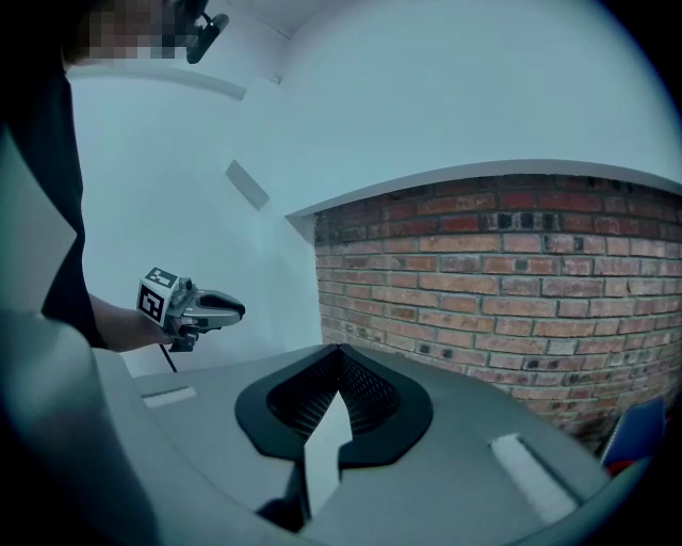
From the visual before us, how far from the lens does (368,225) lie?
1.911ft

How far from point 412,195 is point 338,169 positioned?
0.819 feet

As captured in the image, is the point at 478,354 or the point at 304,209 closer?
the point at 478,354

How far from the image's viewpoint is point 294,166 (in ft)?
1.87

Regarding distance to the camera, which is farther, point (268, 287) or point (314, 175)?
point (268, 287)

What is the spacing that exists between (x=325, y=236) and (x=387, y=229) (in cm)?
29.9

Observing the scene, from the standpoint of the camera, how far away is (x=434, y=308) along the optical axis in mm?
465

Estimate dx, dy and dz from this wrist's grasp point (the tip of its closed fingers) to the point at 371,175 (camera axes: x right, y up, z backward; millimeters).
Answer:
(86, 300, -277)

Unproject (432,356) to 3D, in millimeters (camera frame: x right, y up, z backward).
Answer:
(313, -300, -474)

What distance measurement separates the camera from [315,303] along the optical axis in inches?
31.79

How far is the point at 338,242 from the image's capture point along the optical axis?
682 millimetres

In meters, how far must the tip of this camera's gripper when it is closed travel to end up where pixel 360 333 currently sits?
0.60

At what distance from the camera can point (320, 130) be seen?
46.4 cm

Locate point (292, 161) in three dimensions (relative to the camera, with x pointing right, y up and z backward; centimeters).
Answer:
(-20.1, 44.5, -57.5)

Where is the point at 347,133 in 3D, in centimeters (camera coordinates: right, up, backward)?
(2.0, 41.1, -40.2)

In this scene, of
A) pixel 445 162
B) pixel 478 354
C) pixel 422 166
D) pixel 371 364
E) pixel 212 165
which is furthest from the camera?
pixel 212 165

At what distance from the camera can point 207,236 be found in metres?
0.55

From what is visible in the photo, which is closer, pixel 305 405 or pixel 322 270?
pixel 305 405

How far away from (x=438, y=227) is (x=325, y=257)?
0.48 meters

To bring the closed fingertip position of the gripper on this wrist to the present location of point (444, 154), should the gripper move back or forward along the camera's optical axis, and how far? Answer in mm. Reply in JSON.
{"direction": "forward", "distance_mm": 160}

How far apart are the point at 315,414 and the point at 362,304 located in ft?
1.86

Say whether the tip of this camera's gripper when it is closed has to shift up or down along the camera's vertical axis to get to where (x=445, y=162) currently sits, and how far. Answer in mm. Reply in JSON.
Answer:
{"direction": "up", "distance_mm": 281}

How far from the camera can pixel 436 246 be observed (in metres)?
0.44

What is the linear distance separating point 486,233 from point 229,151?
1040mm

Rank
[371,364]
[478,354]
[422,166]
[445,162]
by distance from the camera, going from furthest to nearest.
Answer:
[478,354], [422,166], [445,162], [371,364]

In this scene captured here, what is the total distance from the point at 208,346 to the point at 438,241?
3.216 feet

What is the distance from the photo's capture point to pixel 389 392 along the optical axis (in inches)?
2.43
